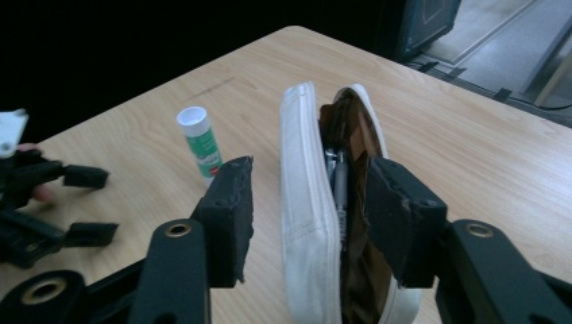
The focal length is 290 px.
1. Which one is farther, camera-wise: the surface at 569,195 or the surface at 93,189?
the surface at 93,189
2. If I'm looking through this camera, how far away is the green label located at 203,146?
~26.5 cm
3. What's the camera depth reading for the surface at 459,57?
~160.3 cm
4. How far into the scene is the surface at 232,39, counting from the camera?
~116.0 cm
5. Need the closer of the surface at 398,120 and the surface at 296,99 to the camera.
the surface at 296,99
